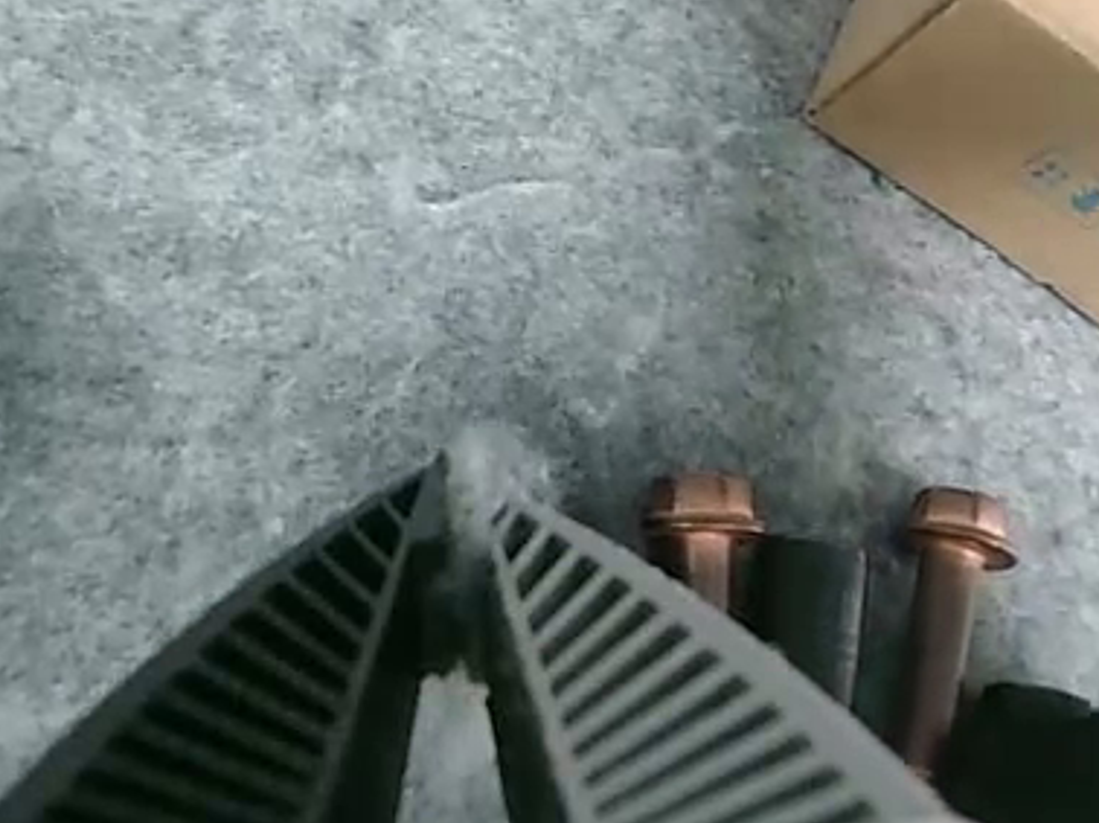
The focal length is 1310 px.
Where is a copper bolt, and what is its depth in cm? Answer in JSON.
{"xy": [955, 530], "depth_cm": 21.2}
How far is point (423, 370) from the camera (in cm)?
20.3
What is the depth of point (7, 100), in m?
0.19
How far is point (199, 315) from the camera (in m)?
0.19
